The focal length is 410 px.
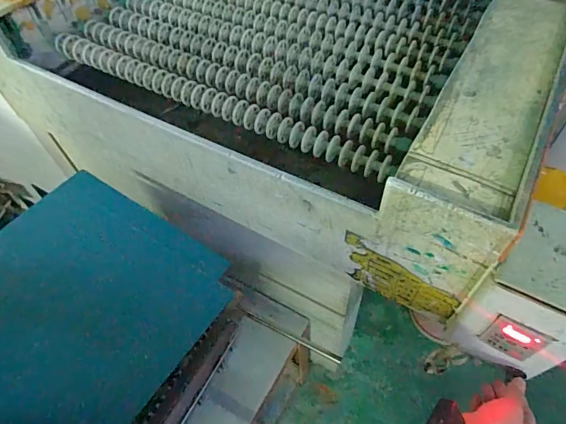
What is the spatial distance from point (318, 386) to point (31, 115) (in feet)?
3.843

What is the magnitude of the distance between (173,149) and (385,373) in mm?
1118

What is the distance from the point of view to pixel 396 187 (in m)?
0.438

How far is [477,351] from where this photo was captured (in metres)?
0.579

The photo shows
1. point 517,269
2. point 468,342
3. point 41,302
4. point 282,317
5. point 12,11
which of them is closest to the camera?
point 517,269

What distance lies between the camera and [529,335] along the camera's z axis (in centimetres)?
46.4

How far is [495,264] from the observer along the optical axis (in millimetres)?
442

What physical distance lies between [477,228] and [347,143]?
228mm

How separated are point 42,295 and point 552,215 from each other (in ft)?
2.391

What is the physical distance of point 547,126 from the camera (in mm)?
479

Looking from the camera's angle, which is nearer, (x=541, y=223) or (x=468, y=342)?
(x=541, y=223)

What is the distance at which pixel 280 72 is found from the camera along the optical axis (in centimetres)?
68.9

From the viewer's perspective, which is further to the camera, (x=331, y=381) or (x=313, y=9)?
(x=331, y=381)

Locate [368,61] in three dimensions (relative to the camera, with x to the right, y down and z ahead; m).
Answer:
(0.149, -0.262, 0.697)

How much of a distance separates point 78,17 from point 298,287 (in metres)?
0.698

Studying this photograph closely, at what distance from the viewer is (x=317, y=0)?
0.814 meters

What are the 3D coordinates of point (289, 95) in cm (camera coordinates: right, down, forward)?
(1.1, -18.7, 65.3)

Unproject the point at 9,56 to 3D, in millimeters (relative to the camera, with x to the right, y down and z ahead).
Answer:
(-474, -270, 733)

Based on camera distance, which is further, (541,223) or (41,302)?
(41,302)

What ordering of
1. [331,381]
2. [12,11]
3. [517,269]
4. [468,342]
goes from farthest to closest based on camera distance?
[331,381] → [12,11] → [468,342] → [517,269]

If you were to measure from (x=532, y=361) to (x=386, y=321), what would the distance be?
100.9 cm

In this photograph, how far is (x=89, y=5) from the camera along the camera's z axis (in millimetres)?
842

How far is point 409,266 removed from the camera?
53.7 cm
